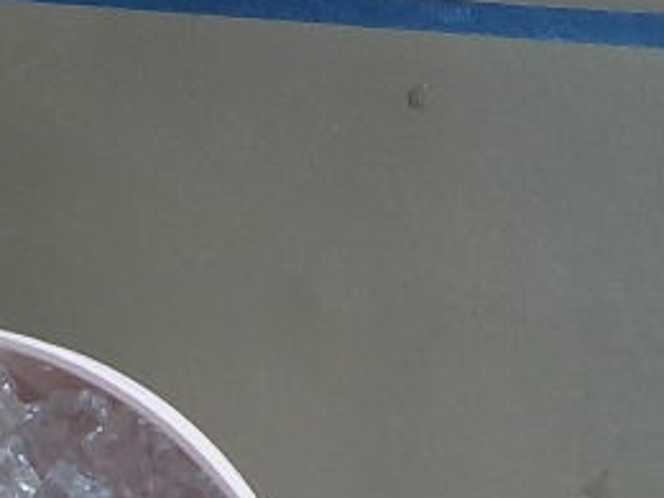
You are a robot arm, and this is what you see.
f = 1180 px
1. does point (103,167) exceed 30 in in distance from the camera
No
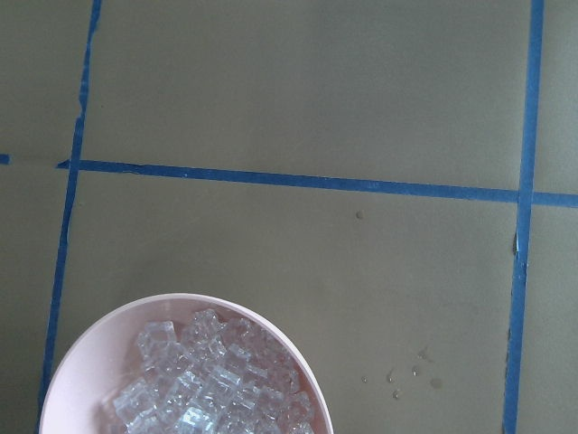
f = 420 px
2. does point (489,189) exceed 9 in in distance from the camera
Yes
